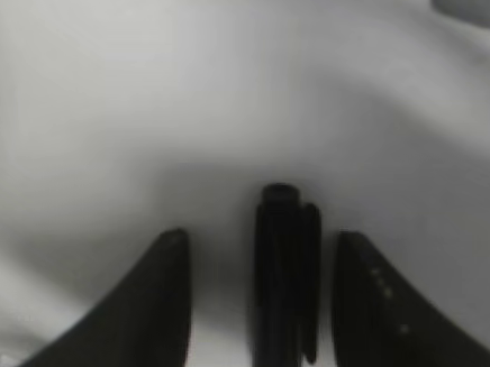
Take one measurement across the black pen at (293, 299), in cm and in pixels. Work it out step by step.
Real span ≈ 1.4 cm
Edges: (254, 298), (317, 300)
Span in pixels = sqrt((317 - 254)^2 + (300 - 298)^2) = 63 px
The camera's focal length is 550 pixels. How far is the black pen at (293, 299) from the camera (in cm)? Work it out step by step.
Depth = focal length * real span / span in pixels = 550 * 1.4 / 63 = 12.2 cm
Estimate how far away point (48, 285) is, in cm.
12.9
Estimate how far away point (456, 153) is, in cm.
11.7
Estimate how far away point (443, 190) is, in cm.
12.0
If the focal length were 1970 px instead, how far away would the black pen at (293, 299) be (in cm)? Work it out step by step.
Depth = focal length * real span / span in pixels = 1970 * 1.4 / 63 = 43.8 cm
